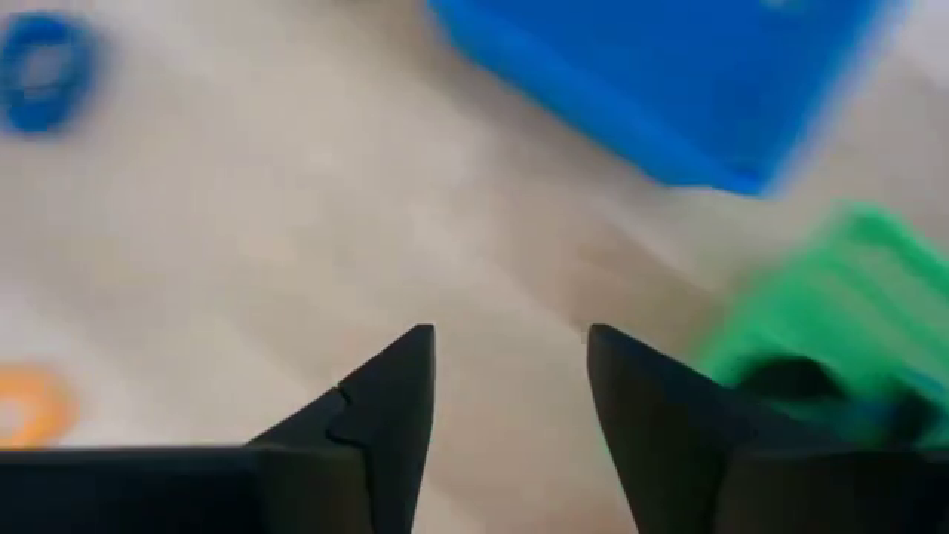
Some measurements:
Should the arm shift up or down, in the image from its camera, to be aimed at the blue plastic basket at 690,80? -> up
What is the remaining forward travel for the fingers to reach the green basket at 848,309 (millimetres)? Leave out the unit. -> 91
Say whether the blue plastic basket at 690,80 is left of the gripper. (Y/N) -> N
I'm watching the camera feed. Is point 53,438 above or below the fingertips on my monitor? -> below
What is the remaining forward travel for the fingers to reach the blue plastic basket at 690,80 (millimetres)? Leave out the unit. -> 137
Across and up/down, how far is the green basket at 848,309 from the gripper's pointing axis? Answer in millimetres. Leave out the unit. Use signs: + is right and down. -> [+151, +35]
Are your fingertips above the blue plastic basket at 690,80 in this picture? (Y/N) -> N
